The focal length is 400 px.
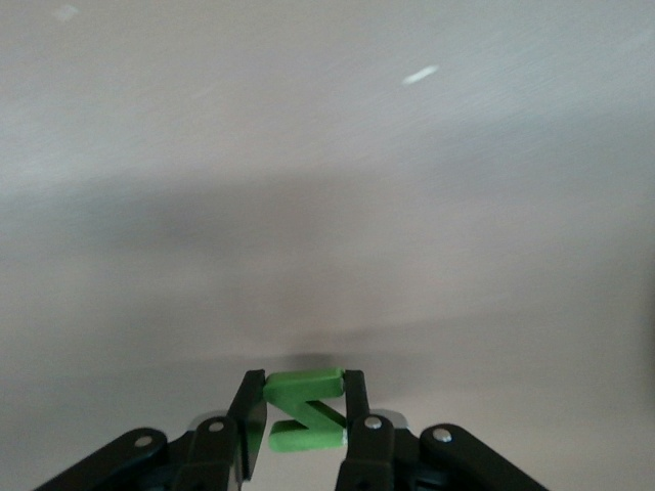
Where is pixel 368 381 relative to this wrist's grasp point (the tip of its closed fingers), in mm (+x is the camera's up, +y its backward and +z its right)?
(-1, -16, 29)

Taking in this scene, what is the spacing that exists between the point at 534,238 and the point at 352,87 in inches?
3.87

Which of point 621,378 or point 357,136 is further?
point 621,378

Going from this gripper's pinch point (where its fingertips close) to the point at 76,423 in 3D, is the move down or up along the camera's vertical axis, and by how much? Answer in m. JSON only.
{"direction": "down", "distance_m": 0.023}

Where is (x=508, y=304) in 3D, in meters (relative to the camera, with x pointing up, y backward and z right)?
(-0.025, -0.172, 0.078)

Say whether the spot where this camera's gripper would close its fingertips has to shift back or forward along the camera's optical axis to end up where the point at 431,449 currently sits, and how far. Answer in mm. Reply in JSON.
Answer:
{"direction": "back", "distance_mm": 61}

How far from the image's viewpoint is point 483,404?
0.600 ft

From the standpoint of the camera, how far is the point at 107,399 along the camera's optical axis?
181 mm

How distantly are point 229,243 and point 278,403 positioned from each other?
6.7cm

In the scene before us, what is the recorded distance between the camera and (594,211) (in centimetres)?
16.4

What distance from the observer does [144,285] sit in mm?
170

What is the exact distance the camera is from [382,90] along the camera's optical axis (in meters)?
0.153

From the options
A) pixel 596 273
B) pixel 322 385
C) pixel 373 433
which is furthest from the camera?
pixel 596 273

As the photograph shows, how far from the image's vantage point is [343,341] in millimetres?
176

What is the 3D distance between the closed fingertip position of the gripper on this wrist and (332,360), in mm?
20

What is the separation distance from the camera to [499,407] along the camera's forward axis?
0.183 m

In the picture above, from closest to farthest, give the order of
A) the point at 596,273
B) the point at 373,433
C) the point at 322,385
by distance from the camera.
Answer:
the point at 373,433 → the point at 322,385 → the point at 596,273

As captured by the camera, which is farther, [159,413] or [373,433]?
[159,413]

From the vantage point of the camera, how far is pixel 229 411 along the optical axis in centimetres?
12.7

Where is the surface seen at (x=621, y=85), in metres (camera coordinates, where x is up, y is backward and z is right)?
(0.064, -0.154, 0.115)

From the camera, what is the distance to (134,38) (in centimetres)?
14.9

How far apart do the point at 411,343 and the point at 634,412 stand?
4.42 inches

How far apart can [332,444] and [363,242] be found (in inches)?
3.14

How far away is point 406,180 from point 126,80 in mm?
117

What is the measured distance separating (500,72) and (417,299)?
0.097 meters

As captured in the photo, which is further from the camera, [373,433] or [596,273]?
[596,273]

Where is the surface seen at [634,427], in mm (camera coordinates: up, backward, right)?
(-85, -186, 144)
